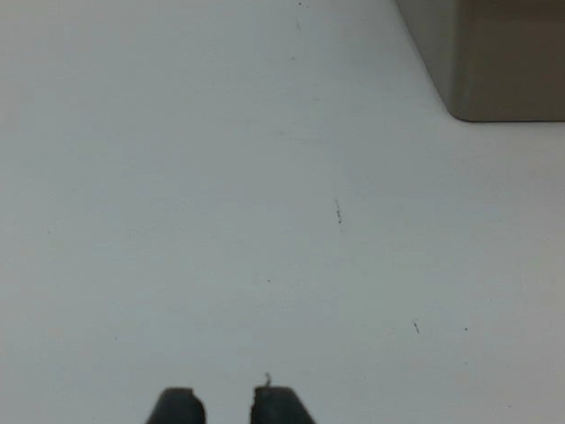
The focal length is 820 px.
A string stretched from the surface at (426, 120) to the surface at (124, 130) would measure 15.6 cm.
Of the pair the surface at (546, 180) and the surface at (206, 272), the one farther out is the surface at (546, 180).
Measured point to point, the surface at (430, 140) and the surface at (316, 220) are 8.9 cm apart.
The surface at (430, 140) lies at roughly 42.1 cm from the camera.
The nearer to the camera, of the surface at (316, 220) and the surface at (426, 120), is the surface at (316, 220).
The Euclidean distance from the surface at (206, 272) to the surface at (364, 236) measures 7.3 cm.
